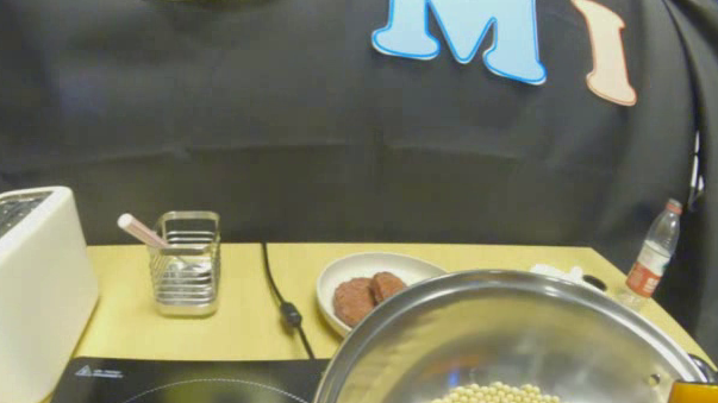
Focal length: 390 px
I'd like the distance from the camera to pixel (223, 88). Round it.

54 cm.

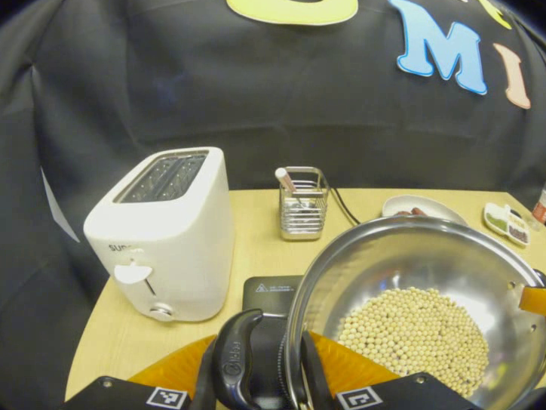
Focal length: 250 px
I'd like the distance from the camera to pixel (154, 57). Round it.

39 cm.

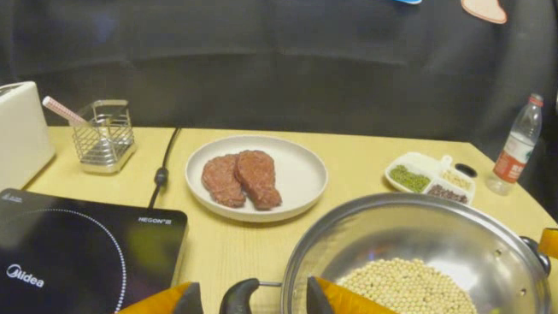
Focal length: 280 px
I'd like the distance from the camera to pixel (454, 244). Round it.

28 cm.

